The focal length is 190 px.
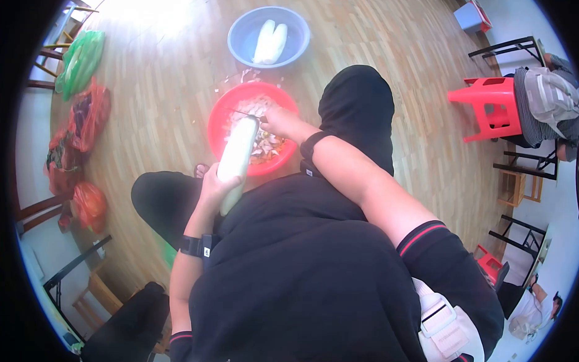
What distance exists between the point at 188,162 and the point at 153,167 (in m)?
0.190

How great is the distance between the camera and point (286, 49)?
663mm

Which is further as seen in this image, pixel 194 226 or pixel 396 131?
pixel 396 131

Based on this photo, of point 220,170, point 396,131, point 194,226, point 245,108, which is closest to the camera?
point 194,226

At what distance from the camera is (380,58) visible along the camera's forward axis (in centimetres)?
68.6

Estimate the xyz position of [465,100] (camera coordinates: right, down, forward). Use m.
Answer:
(1.144, -0.527, 0.758)

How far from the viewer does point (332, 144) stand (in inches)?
12.15

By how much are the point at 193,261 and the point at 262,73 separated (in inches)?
27.10

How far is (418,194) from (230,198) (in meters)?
0.914

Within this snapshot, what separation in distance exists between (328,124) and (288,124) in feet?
0.270

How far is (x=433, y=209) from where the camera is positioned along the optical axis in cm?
87.0

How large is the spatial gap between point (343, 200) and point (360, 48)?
785mm

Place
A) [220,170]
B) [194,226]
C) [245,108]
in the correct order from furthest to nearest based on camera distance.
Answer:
[245,108], [220,170], [194,226]

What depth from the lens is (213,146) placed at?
0.614m

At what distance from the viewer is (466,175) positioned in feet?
2.797

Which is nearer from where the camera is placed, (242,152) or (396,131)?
(242,152)

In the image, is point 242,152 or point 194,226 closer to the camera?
point 194,226

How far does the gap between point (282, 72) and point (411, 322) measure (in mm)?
811

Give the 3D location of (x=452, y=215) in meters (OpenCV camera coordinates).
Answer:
(1.065, 0.237, 0.896)

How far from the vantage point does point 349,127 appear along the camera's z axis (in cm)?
32.8

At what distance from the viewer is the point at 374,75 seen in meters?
0.305

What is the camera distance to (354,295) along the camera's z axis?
0.134 meters

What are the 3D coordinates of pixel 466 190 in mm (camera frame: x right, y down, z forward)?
(1191, 73, 875)
